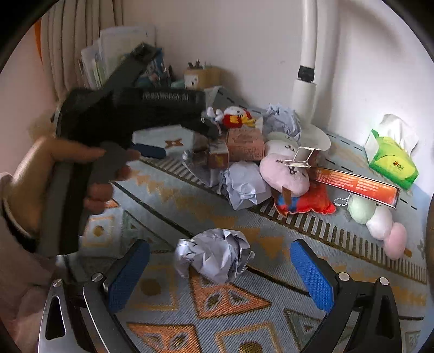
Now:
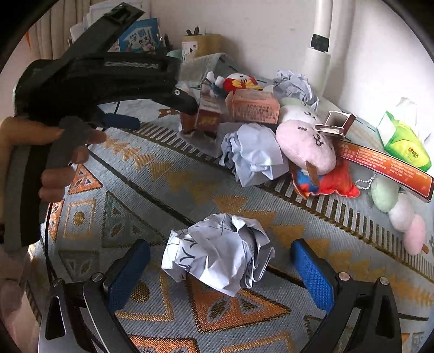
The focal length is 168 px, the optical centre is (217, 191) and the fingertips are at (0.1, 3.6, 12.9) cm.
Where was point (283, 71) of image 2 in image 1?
[273, 105]
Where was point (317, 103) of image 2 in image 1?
[300, 133]
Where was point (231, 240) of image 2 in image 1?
[221, 244]
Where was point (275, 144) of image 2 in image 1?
[258, 176]
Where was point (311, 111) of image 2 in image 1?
[292, 143]
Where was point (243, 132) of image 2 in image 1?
[234, 169]
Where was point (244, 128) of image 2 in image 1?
[234, 166]
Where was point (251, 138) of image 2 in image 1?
[239, 174]
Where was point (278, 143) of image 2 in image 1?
[261, 174]
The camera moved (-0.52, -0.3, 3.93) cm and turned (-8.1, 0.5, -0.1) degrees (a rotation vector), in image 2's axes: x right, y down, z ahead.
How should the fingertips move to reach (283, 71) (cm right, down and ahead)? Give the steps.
Match in image 1: (273, 105)
Lens distortion: too large to triangulate
Depth ≈ 20.2 cm
Right of the camera ≈ 10.5 cm
Down from the camera ≈ -19.0 cm
From the fingertips = (right, down, depth) - fingertips = (10.5, -19.0, 20.2) - (0.1, 3.6, 12.9) = (10.4, -22.6, 7.3) cm
Would closing now pinch that exact spot? no
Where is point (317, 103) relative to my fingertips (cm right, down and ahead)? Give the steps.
Match in image 1: (300, 133)
Lens distortion: too large to triangulate
Depth ≈ 17.8 cm
Right of the camera ≈ 13.7 cm
Down from the camera ≈ -12.1 cm
From the fingertips = (right, down, depth) - fingertips = (13.7, -12.1, 17.8) - (0.1, 3.6, 12.9) = (13.6, -15.7, 4.9) cm
Would closing now pinch that exact spot? no
